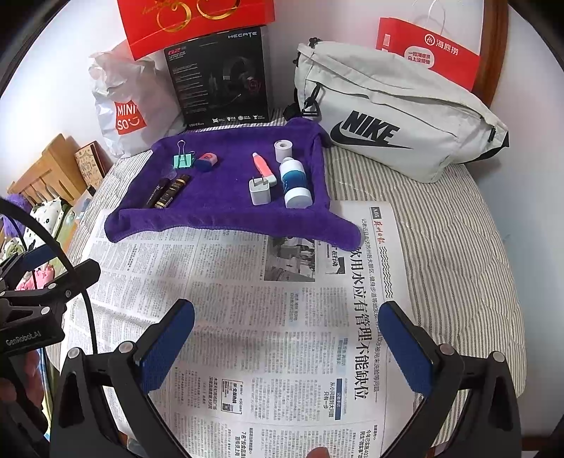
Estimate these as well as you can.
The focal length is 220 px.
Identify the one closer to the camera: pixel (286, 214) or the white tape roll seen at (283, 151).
pixel (286, 214)
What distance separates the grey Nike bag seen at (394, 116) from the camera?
0.268 metres
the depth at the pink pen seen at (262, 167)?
0.332 metres
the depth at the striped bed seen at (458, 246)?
0.258 metres
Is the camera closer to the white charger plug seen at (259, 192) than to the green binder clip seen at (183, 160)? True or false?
true
